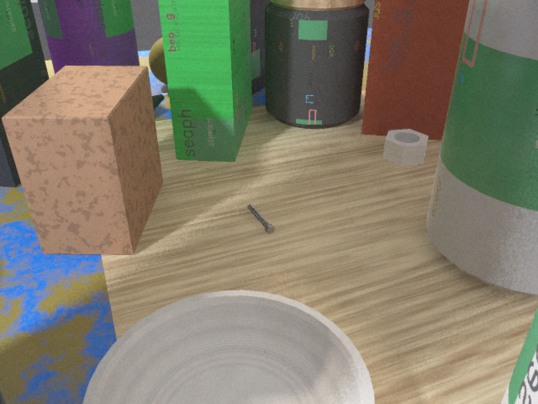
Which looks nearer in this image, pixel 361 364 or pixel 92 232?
pixel 361 364

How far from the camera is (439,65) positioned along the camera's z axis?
1.072ft

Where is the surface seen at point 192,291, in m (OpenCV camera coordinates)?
(-0.034, 0.040, 0.222)

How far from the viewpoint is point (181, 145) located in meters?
0.32

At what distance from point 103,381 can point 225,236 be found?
4.35 inches

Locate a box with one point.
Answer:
(88, 158)

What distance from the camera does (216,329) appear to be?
0.618ft

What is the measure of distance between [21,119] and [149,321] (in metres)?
0.10

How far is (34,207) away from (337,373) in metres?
0.15

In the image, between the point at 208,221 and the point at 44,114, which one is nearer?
the point at 44,114

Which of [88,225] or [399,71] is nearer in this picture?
[88,225]

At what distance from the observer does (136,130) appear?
0.25 meters

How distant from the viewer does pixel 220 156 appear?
0.32 metres

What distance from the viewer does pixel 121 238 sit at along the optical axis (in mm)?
238

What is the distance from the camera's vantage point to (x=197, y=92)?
0.30 m

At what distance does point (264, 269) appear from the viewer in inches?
9.24

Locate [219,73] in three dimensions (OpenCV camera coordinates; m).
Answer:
(-0.029, -0.075, 0.295)

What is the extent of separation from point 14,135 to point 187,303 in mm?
104
